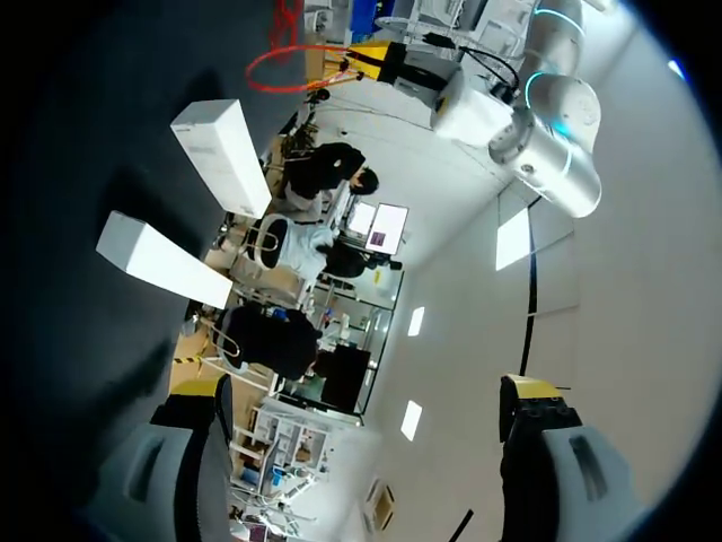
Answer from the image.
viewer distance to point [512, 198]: 2.4 metres
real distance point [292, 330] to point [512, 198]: 2.8 metres
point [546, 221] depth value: 1.7 metres
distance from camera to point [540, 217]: 1.8 metres
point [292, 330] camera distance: 1.5 metres
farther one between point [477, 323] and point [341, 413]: point [341, 413]
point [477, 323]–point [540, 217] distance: 1.4 metres
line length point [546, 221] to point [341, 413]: 5.8 metres
